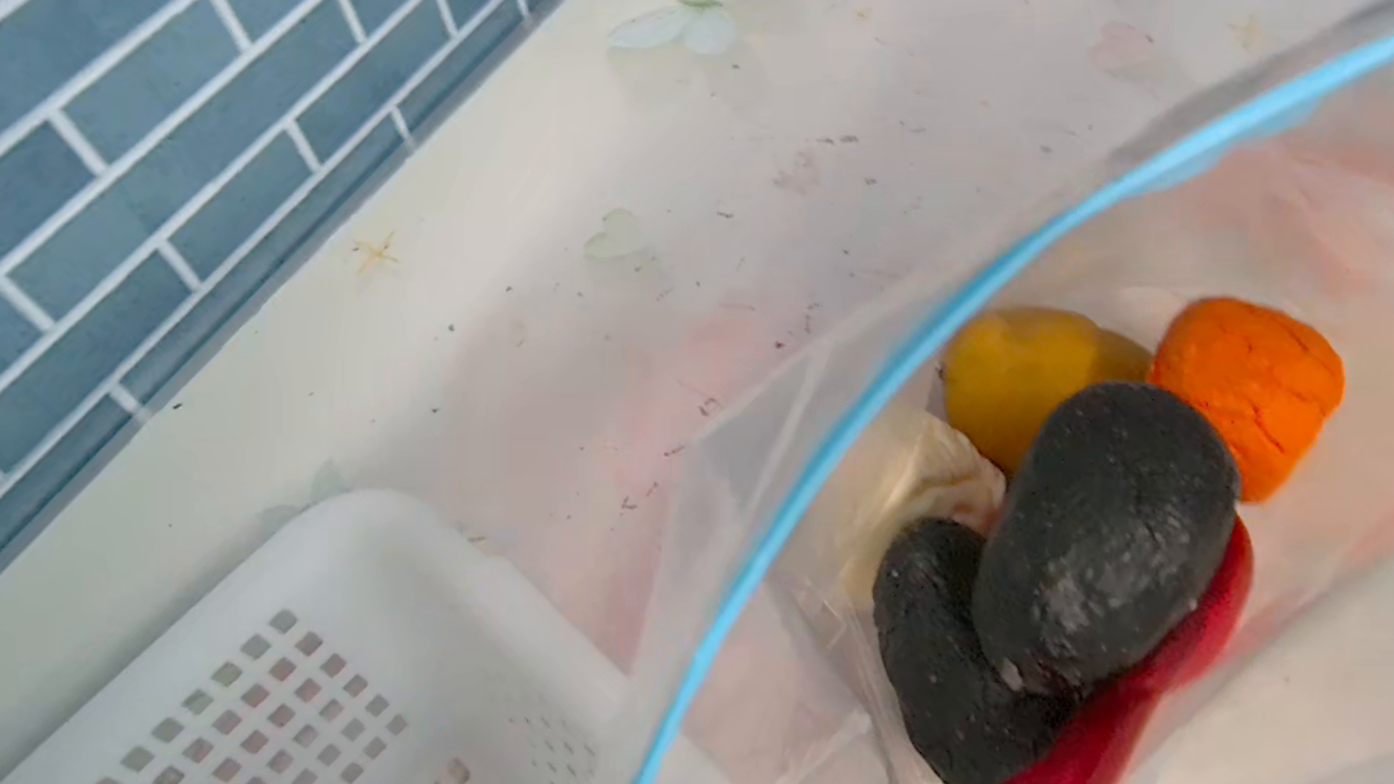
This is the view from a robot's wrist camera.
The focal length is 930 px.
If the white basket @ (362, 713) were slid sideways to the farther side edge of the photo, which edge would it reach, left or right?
right
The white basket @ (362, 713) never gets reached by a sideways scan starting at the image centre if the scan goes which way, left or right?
right
